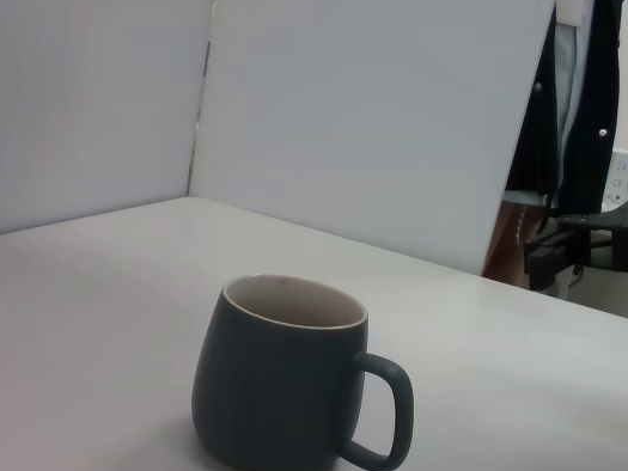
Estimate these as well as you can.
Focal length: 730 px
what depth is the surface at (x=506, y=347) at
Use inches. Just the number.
25.2
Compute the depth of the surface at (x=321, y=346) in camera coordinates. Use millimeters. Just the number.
360
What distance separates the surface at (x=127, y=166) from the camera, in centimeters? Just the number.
83.6
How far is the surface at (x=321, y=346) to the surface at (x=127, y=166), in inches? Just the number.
21.2
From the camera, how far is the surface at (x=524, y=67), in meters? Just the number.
0.794
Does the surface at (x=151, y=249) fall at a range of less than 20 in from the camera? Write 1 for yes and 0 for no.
0
